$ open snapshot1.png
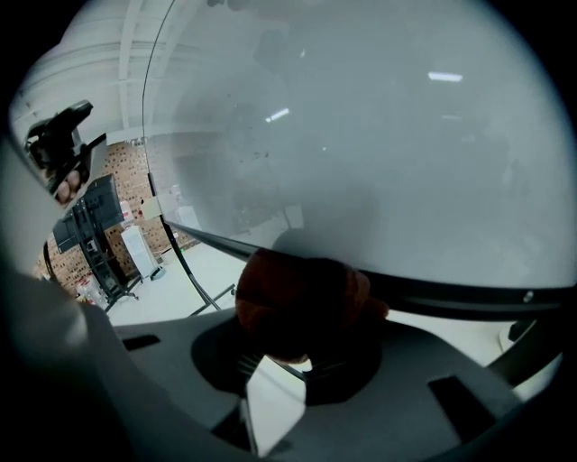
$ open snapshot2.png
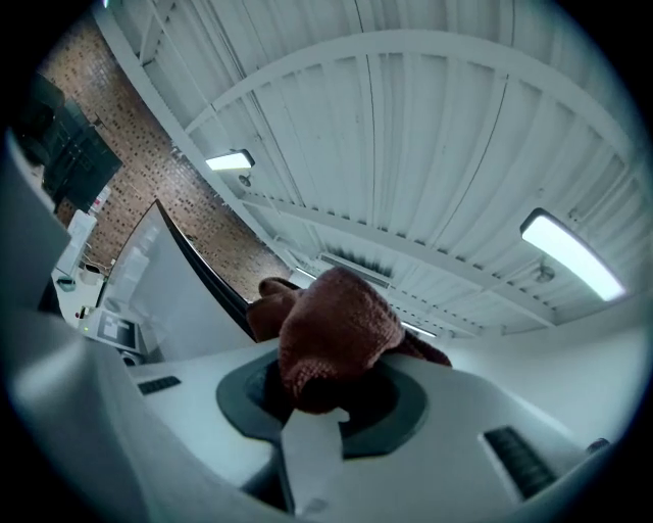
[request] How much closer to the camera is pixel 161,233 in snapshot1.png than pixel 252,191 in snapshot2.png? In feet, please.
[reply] 1.9 ft.
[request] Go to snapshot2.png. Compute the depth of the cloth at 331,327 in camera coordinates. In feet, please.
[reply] 0.2 ft.
